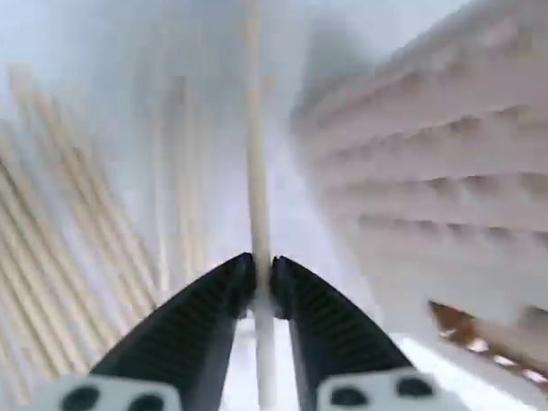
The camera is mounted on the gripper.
Not the pixel distance, the real one: how far is point (64, 367) from point (42, 273)?
a) 2.2 cm
b) 4.9 cm
c) 10.6 cm
b

Not the pixel distance, the real one: how far is point (168, 195) from point (284, 159)?
a) 25.8 cm
b) 7.2 cm
c) 48.6 cm
d) 13.6 cm
b

Not the pixel distance, the real one: how far is point (238, 154) from point (205, 285)?
a) 13.5 cm
b) 6.4 cm
c) 3.0 cm
d) 28.7 cm
a

From the camera, how far is point (238, 154)?
a) 97.4 cm
b) 48.4 cm
c) 24.1 cm
d) 11.9 cm
c

